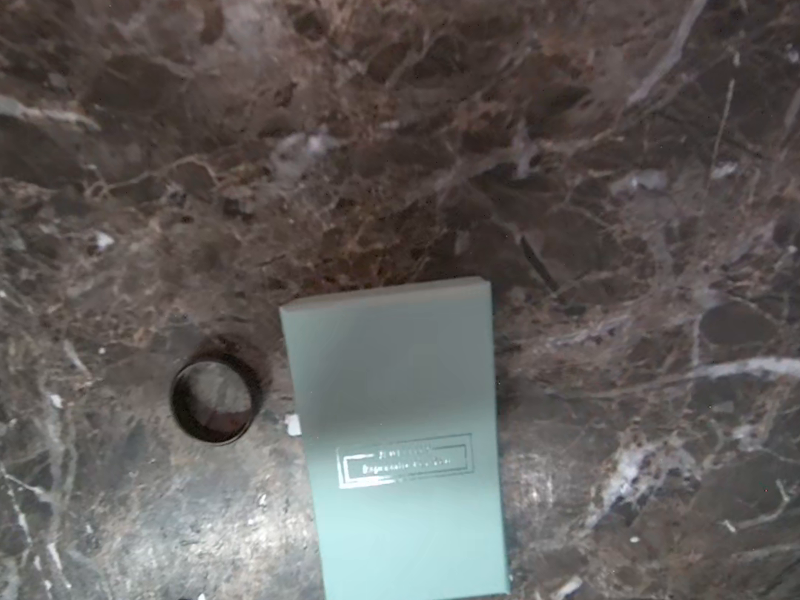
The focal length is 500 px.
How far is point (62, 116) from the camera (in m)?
0.126
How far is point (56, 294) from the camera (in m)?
0.135
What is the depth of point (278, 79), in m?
0.125
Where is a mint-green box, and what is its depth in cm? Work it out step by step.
Location: (391, 351)
Endpoints: (304, 455), (496, 434)
Apparent size = √((496 - 304)² + (455 - 434)²) = 193 px
Actual size ≈ 4.9 cm
Depth = focal length · actual size / apparent size = 500 · 4.9 / 193 = 12.7 cm
